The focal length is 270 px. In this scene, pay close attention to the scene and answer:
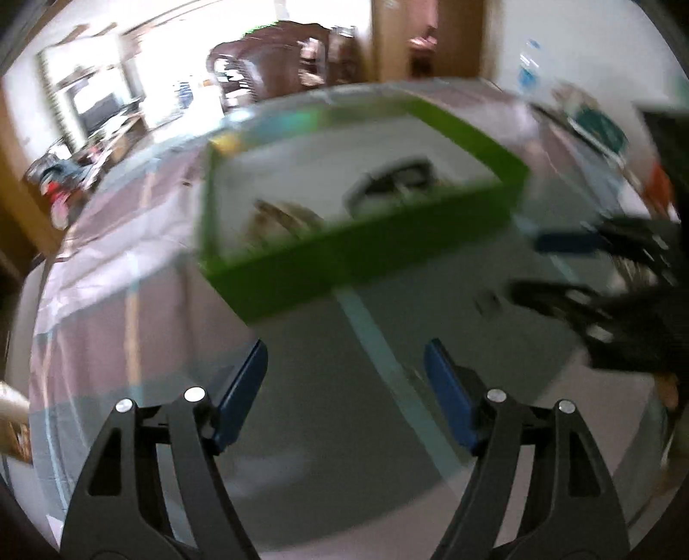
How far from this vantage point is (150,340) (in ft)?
0.608

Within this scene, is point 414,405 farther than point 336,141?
No

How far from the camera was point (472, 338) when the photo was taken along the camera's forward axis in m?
0.176

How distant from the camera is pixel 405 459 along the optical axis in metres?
0.131

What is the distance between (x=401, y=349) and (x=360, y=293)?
54 mm

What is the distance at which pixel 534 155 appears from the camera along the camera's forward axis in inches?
13.22

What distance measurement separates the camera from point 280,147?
0.289 metres

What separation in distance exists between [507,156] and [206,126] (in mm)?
589

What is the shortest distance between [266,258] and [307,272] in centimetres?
3.2

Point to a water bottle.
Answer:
[528, 65]

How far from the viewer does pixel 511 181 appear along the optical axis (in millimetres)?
177

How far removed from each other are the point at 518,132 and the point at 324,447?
59.1 cm

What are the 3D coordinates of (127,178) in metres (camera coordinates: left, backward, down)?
(0.458, -0.389, -0.200)

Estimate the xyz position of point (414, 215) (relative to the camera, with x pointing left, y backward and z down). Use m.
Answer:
(-0.045, -0.165, -0.038)

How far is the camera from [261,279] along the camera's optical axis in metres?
0.157

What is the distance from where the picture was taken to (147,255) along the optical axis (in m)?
0.247

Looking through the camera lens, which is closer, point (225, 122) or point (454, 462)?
point (454, 462)
